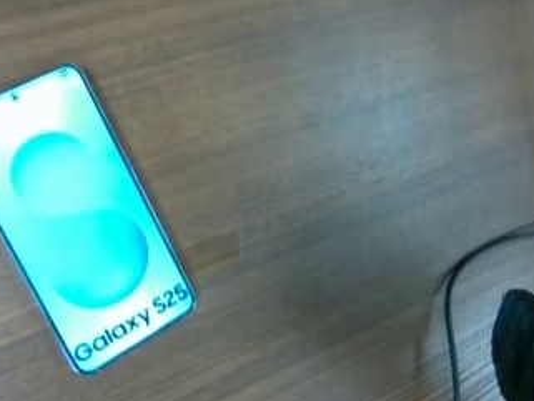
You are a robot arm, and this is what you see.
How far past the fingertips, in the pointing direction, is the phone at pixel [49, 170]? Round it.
About 0.16 m along the axis.
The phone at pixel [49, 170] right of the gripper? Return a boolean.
false
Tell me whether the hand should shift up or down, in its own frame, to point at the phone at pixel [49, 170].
Move down.
